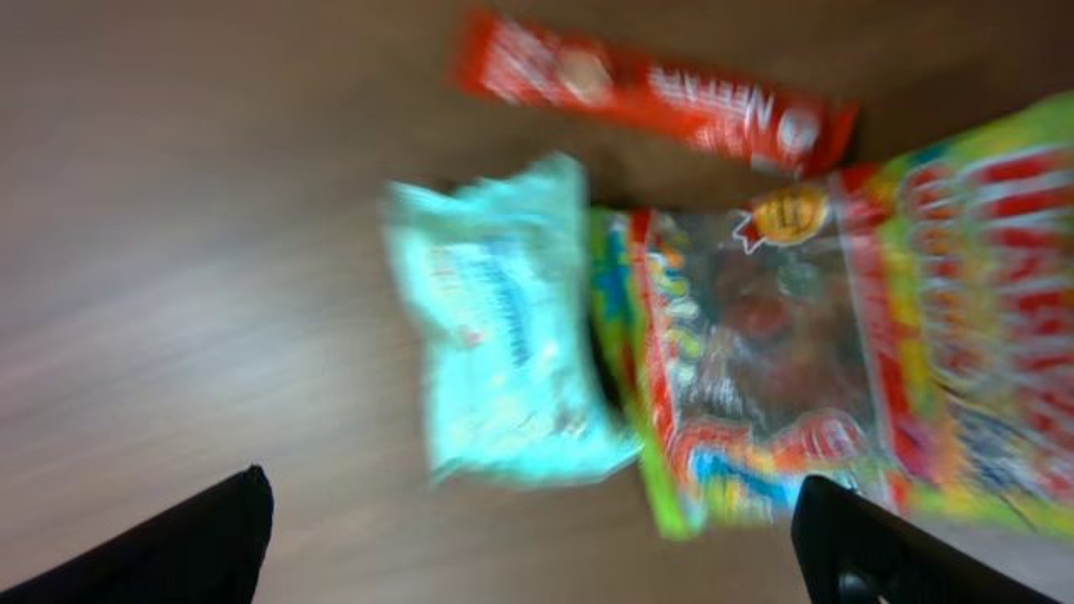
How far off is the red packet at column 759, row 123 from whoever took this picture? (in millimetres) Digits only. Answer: 223
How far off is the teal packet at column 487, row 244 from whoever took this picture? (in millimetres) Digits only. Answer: 216
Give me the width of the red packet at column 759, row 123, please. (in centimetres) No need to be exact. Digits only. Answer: 3
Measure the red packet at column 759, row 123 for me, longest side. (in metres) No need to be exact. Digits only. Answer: 0.17
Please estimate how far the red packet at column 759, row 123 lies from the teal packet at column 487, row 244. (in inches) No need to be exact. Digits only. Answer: 5
